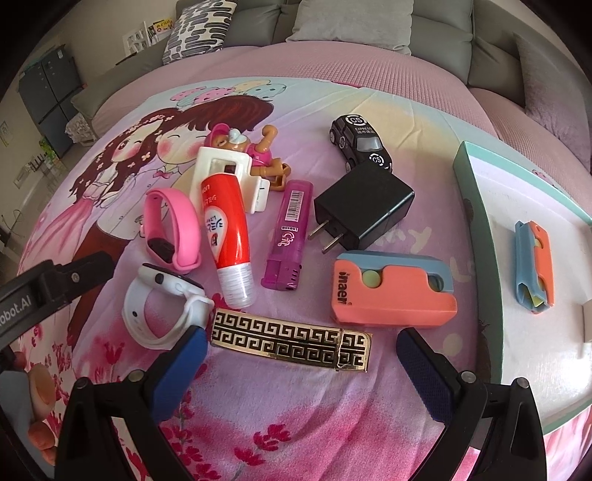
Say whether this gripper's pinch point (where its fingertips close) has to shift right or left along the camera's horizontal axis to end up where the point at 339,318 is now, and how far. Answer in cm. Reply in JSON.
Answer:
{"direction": "right", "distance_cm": 1.8}

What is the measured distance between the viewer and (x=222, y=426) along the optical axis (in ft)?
0.305

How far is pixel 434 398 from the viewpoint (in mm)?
64

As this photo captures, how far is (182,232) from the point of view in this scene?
0.375 ft

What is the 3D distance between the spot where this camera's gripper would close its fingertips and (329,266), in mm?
37

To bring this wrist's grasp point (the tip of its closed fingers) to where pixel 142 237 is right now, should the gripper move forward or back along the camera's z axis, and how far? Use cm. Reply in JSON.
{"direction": "forward", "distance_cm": 2.2}

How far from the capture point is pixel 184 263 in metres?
0.121

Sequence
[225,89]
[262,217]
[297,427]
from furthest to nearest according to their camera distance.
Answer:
1. [225,89]
2. [262,217]
3. [297,427]

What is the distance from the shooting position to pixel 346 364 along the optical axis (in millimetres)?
96

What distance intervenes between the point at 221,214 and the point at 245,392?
0.308 feet

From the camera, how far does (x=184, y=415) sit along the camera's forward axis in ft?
0.309

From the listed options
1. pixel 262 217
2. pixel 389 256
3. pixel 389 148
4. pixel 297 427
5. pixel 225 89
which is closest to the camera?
pixel 297 427

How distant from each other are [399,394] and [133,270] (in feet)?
0.631

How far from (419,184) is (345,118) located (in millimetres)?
81

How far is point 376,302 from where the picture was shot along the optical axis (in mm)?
104

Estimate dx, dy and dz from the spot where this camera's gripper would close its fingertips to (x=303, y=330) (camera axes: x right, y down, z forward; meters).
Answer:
(0.000, -0.004, -0.025)

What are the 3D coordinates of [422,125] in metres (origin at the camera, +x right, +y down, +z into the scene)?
(0.138, -0.152, 0.195)

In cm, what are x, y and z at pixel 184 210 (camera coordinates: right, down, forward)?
(-6.6, -3.0, 11.7)

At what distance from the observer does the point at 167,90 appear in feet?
1.113

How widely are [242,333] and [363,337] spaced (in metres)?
0.058

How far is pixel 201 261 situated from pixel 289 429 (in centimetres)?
11.3

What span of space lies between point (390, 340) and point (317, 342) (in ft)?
0.139

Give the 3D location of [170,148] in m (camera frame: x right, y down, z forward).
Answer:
(-0.146, -0.126, 0.202)

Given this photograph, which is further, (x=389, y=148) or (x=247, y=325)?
(x=389, y=148)

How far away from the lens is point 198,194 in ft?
0.410

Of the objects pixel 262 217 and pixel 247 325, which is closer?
pixel 247 325

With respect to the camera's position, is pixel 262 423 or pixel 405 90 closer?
pixel 262 423
